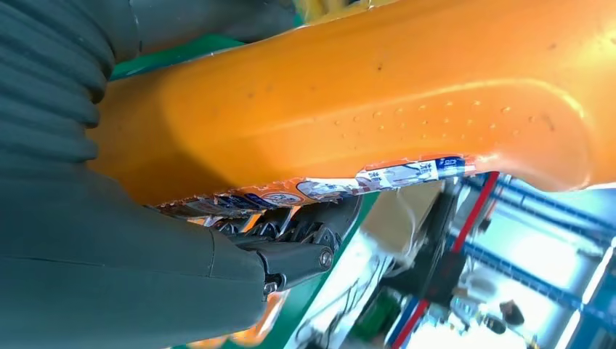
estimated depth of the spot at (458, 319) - 3.364 meters
